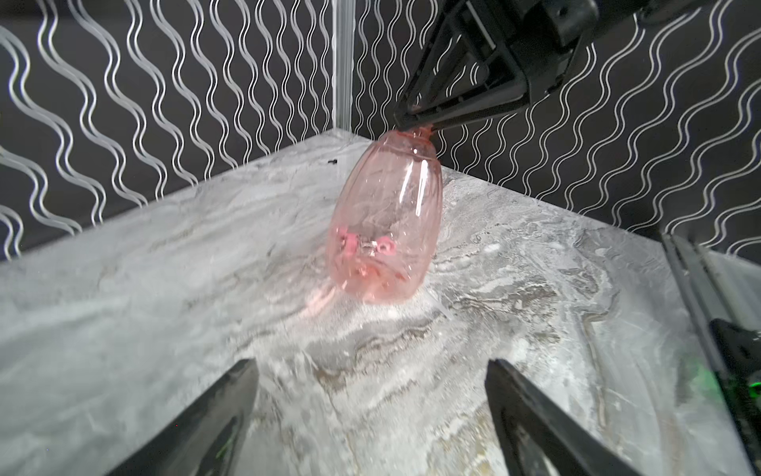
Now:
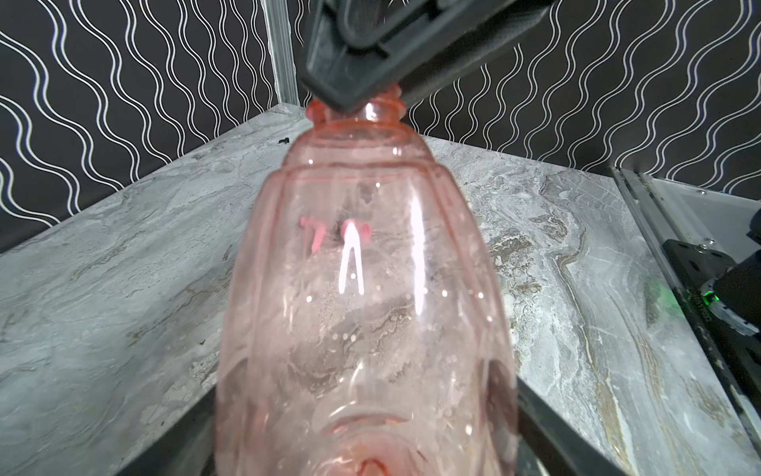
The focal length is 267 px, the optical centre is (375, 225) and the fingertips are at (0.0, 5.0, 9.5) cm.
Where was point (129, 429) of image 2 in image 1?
[174, 378]
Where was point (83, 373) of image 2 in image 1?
[148, 326]
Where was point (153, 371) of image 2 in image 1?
[198, 336]
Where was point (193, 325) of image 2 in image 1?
[234, 305]
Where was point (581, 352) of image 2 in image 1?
[594, 413]
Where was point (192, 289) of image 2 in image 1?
[238, 276]
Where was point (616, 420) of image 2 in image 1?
out of view
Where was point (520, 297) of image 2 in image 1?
[535, 344]
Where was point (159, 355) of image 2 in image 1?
[205, 324]
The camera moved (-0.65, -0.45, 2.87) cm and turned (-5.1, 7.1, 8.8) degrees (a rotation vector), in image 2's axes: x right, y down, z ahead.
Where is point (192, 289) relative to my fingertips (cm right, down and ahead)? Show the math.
In image 1: (238, 276)
Lens distortion: small, but non-square pixels can throw off triangulation
Depth by eye: about 26.4 cm
Right of the camera: about -18.1 cm
Down from the camera: about 6.0 cm
From the fingertips = (right, down, depth) - fingertips = (-18.1, 6.0, 26.4) - (0.0, 5.0, 9.5) = (-18.1, 1.0, 16.9) cm
Is that point where the fingertips would close? no
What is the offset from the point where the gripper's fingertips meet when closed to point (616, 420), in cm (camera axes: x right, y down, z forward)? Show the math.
In image 1: out of view, so can't triangulate
Depth by eye: about 21.1 cm
Right of the camera: about 19.2 cm
Down from the camera: about 14.5 cm
From the fingertips = (right, down, depth) - fingertips = (19.2, 14.5, 21.1) - (0.0, 5.0, 9.5) = (19.2, 9.5, 11.6) cm
Is that point where the fingertips would close? no
